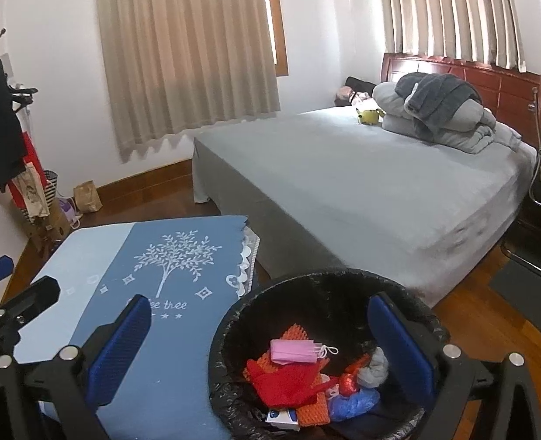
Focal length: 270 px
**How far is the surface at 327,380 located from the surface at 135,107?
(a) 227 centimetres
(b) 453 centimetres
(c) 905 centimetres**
(a)

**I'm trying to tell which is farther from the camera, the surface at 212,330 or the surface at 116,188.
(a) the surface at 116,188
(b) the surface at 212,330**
(a)

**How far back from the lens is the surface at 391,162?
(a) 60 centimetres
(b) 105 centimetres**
(b)

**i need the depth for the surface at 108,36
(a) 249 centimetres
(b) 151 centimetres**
(b)

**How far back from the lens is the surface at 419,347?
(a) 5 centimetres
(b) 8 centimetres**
(b)

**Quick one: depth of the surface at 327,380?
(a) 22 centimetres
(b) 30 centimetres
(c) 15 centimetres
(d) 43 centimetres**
(d)

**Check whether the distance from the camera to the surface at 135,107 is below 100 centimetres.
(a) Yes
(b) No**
(b)

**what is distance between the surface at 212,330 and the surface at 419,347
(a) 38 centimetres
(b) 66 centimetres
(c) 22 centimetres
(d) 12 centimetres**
(a)

